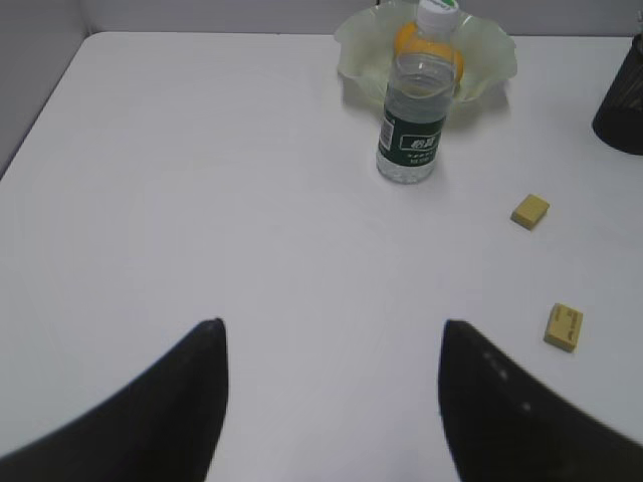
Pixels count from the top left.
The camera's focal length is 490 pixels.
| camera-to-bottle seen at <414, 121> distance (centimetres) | 44 |
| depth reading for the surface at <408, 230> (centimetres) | 46 |
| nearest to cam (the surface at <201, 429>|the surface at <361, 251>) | surface at <201, 429> |
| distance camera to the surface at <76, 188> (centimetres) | 49 |
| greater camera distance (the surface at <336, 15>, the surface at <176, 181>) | surface at <336, 15> |
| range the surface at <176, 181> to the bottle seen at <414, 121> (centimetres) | 24 |
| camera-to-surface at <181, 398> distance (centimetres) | 9 |
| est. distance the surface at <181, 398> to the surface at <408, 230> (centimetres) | 39 |
